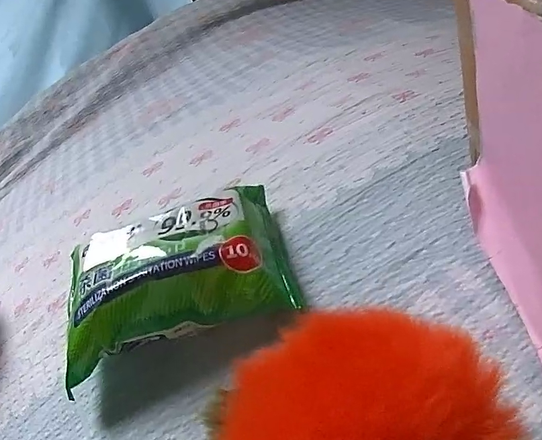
What is the direct line distance between the spot at [219, 327] and the spot at [366, 60]? Report lengths in inches. Answer in JSON.
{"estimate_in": 9.2}
Find a white bedspread and give the pixel. Answer in JSON.
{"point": [348, 97]}
